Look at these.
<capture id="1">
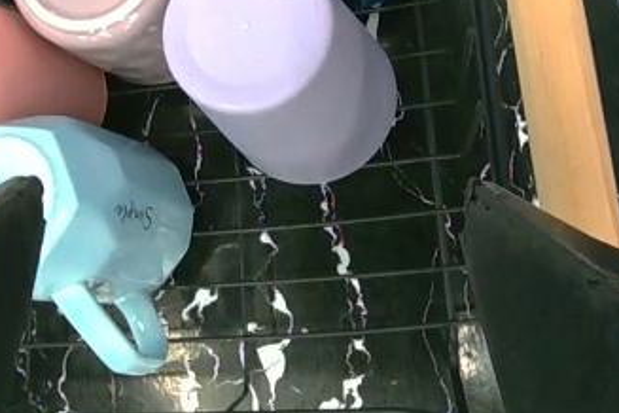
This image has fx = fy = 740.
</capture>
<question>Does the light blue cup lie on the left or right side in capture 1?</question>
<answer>left</answer>
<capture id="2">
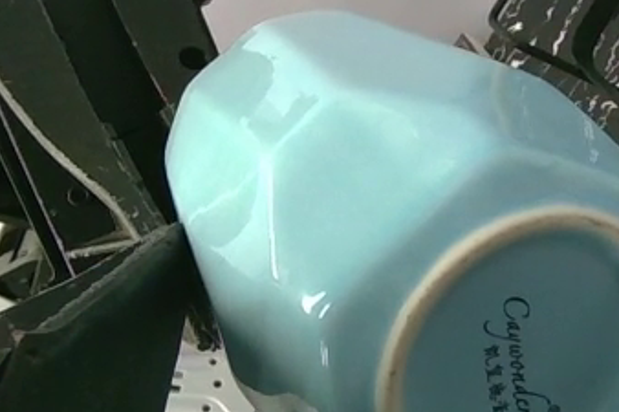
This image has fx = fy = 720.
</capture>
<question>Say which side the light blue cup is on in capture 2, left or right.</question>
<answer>right</answer>
